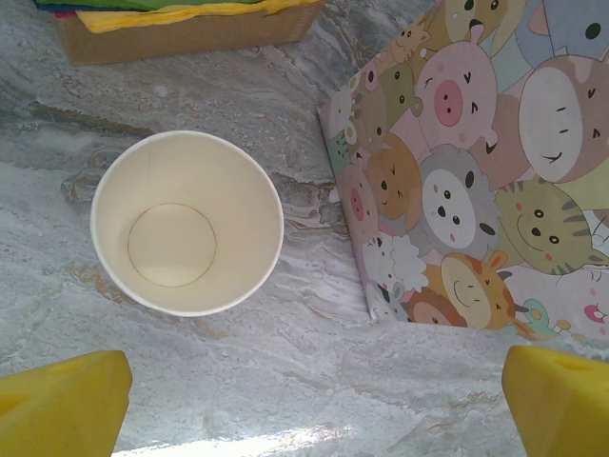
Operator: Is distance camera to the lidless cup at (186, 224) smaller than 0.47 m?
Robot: Yes.
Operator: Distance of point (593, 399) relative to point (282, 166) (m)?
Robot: 0.299 m.
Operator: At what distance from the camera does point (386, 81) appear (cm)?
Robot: 25.7 cm.
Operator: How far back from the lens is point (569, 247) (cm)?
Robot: 17.2 cm.
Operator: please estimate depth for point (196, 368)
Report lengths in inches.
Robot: 11.2 in.
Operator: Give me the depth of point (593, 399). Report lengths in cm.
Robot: 6.4 cm.
